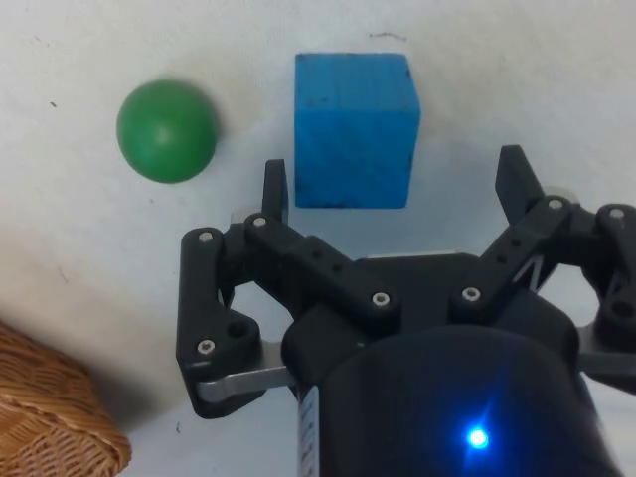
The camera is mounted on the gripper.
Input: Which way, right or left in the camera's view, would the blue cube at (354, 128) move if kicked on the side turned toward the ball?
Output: Right.
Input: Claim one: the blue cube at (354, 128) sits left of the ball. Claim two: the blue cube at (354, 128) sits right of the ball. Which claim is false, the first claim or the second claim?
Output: The first claim.
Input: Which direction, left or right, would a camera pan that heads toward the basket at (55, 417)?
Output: Left.
